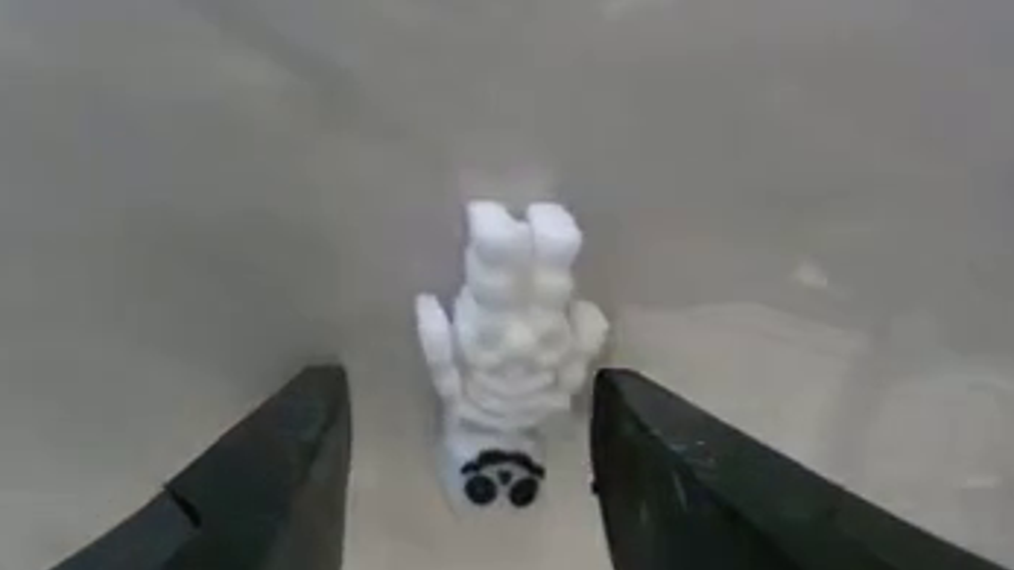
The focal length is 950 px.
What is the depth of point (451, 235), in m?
0.09
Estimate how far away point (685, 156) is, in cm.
8.8
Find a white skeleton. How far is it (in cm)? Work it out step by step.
Location: (512, 349)
Opposite edges: (428, 367), (606, 333)
Apparent span = sqrt((606 - 428)^2 + (367 - 333)^2) = 181 px
Real span ≈ 1.8 cm
Depth = focal length * real span / apparent span = 950 * 1.8 / 181 = 9.4 cm
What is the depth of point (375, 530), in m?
0.10
